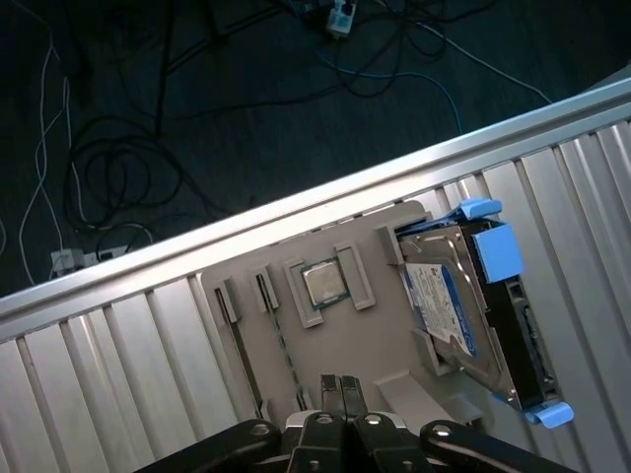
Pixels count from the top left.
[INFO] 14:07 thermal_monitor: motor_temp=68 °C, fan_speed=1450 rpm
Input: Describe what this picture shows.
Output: A black gripper is above a grey tray of computer parts, including a hard drive and a processor, on a ribbed metal surface, with cables on the dark floor beyond.
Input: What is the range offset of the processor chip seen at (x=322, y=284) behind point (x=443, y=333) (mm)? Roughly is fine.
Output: 58 mm
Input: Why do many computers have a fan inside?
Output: A fan moves air through the computer to carry heat away from its parts.
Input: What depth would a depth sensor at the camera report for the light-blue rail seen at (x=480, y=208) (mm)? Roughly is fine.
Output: 191 mm
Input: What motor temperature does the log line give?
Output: The log line gives a motor temperature of 68 °C.
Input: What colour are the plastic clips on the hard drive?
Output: Light blue
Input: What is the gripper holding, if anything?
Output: Nothing
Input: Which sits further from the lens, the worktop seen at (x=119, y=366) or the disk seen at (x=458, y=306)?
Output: the worktop
